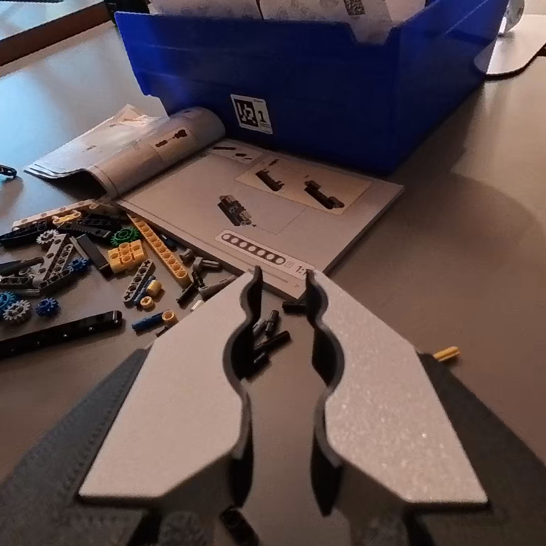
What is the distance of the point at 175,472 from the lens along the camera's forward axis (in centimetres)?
6.5

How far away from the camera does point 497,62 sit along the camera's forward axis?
1.344ft

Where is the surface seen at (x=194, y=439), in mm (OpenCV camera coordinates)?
(-14, 30, 71)

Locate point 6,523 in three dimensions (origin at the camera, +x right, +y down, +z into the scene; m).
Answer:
(-0.040, 0.038, 0.058)

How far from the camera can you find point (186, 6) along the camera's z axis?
33.2 cm

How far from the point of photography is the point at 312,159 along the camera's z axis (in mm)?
351

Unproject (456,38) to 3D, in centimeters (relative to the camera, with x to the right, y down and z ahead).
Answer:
(13.1, -16.6, 29.9)

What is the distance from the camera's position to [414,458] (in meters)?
0.066

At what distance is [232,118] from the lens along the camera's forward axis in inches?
15.03

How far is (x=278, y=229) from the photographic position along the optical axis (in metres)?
0.281

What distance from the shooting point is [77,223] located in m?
0.328

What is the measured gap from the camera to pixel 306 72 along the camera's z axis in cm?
29.1
